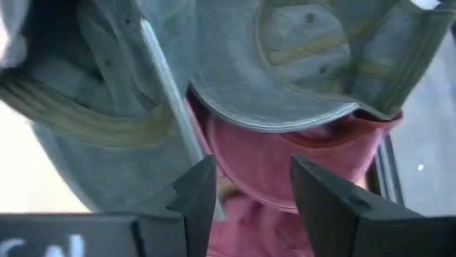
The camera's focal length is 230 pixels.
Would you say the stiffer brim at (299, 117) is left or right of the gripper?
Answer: right
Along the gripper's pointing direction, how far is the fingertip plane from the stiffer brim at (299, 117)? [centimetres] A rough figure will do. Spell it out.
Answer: eleven centimetres
